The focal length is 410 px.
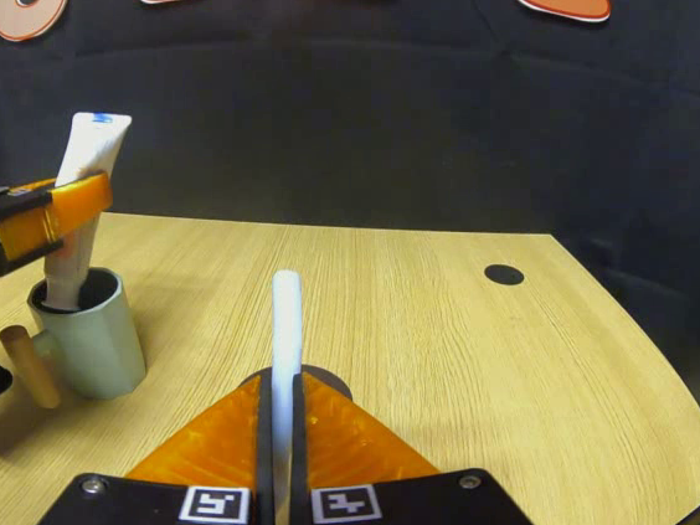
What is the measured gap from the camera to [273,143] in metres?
0.540

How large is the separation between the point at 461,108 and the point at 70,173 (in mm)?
467

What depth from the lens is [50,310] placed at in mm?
209

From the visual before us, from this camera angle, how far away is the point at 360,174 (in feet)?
1.831

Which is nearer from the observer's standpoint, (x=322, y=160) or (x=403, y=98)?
(x=403, y=98)

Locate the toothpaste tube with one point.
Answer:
(96, 144)

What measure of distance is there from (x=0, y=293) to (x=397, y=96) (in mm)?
583

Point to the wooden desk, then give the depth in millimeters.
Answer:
(471, 372), 323 millimeters

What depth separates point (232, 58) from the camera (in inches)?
18.32

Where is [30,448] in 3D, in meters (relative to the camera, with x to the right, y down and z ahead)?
(-0.210, 0.165, 0.183)

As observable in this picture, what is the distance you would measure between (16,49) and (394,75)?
0.708 m

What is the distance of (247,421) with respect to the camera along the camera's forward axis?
4.50 inches

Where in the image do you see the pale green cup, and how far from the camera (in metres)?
(89, 341), 0.215 metres

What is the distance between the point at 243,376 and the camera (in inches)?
11.82

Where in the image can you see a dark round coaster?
(329, 377)

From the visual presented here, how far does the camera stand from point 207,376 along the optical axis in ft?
0.960

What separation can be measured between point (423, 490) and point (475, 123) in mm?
518

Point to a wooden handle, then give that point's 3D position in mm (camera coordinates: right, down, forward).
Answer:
[27, 365], at (-200, 87, 186)

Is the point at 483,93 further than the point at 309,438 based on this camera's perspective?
Yes

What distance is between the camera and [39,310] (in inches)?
7.83

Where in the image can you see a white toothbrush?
[286,335]

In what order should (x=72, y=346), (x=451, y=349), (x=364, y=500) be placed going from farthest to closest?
(x=451, y=349), (x=72, y=346), (x=364, y=500)

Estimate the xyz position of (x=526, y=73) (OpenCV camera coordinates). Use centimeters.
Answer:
(25.1, -26.8, 43.7)
